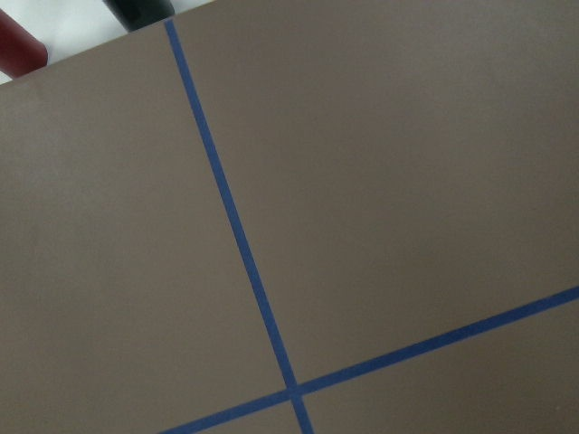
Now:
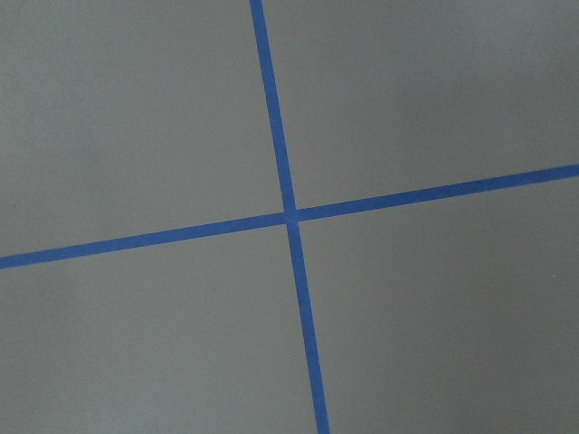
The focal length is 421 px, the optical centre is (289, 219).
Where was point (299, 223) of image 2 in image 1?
[303, 397]
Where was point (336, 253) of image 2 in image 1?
[343, 421]
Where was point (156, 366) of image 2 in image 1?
out of view
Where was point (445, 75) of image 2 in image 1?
[408, 234]
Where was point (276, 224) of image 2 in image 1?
[281, 402]
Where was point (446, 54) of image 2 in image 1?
[405, 216]
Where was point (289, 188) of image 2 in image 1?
[287, 364]
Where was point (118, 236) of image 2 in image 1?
out of view
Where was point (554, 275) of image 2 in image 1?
[559, 408]
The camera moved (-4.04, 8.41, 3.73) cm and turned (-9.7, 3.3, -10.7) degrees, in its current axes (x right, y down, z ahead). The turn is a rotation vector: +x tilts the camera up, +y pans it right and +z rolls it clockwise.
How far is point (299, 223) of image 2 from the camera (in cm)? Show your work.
Match in image 1: (303, 397)
Lens distortion: small
With the camera's turn undone = (303, 397) rotated by (9.7, -3.3, 10.7) degrees = (254, 316)
Parallax in y = 316 − 223 = 93 px
Pixels from centre = 316 − 219 = 97 px
Depth = (focal length × move down − pixels from centre × move ahead) ÷ parallax = (421 × 8.41 − 97 × 3.73) ÷ 93 = (3540.61 − 361.81) ÷ 93 = 3178.8 ÷ 93 = 34.2 cm
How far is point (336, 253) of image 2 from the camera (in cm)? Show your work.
Match in image 1: (343, 421)
Lens distortion: small
With the camera's turn undone = (343, 421) rotated by (9.7, -3.3, 10.7) degrees = (287, 343)
Parallax in y = 343 − 253 = 90 px
Pixels from centre = 343 − 219 = 124 px
Depth = (focal length × move down − pixels from centre × move ahead) ÷ parallax = (421 × 8.41 − 124 × 3.73) ÷ 90 = (3540.61 − 462.52) ÷ 90 = 3078.09 ÷ 90 = 34.2 cm
